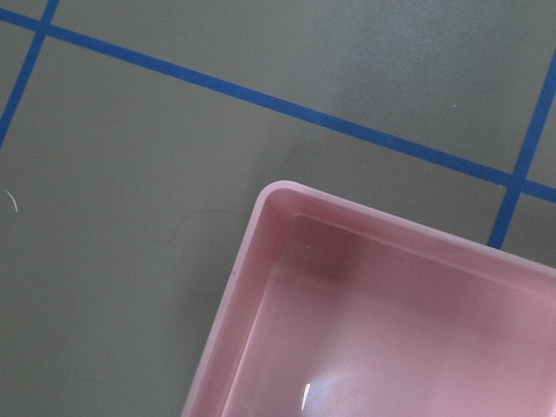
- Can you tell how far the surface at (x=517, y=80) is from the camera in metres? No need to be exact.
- 0.30 m
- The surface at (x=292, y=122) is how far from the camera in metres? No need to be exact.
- 0.31 m
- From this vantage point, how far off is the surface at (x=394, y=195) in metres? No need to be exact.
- 0.30 m
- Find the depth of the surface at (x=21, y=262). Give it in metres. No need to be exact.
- 0.33 m
